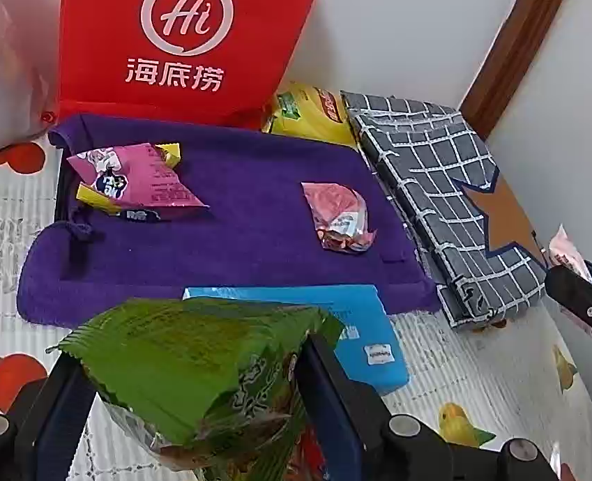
The camera is separated from pixel (278,380) by 9.6 cm.
The range from the camera to pixel (256,279) is 36.7 cm.
Weighing pixel (139,13) against pixel (244,178) for camera distance, the nearer is pixel (139,13).
A string stretched from pixel (278,380) to pixel (507,100) would measure 77.8 cm.
The distance from the camera to pixel (387,321) comes out to 32.0 cm.
The depth of pixel (275,261) is 39.0 cm.
The camera sees pixel (507,100) at a depth of 69.6 cm.
